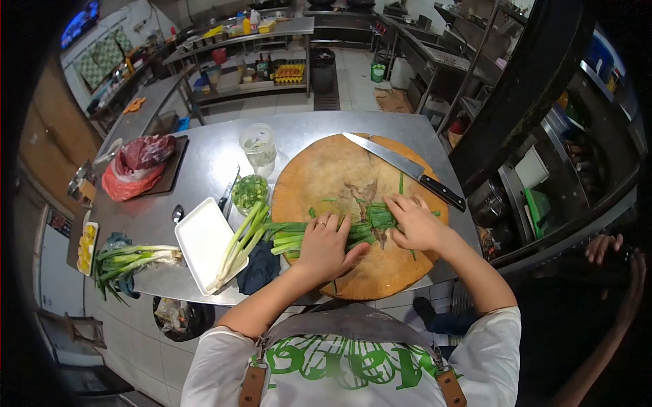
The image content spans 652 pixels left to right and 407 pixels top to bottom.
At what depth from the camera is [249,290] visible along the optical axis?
15.33 inches

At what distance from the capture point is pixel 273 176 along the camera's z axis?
0.537m

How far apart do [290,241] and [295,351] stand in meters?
0.209

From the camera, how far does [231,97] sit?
1.625m

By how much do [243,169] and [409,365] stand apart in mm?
579

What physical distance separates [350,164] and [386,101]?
1.776 metres

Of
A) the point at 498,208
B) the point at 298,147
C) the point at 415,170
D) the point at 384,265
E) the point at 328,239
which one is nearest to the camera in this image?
the point at 328,239

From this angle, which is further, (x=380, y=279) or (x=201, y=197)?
(x=201, y=197)

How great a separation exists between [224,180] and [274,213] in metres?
0.232

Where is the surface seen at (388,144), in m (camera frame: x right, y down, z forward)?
(0.138, -0.154, 0.505)

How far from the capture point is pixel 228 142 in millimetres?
590

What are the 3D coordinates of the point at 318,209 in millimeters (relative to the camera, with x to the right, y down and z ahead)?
(-30, 10, 417)

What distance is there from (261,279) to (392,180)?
0.362 m

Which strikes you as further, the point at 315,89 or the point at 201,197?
the point at 315,89

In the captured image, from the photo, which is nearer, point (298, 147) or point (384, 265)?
point (384, 265)

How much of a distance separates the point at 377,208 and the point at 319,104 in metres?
1.757

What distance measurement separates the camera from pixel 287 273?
0.309 m

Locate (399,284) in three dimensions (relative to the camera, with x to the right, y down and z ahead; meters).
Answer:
(0.122, 0.148, 0.354)

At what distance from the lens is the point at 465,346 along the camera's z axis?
22.5 cm

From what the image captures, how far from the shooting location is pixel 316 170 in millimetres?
463

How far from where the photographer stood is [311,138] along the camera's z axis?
0.599 m

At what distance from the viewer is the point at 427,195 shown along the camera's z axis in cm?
44.5

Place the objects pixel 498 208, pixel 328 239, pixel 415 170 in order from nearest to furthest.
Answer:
1. pixel 328 239
2. pixel 415 170
3. pixel 498 208
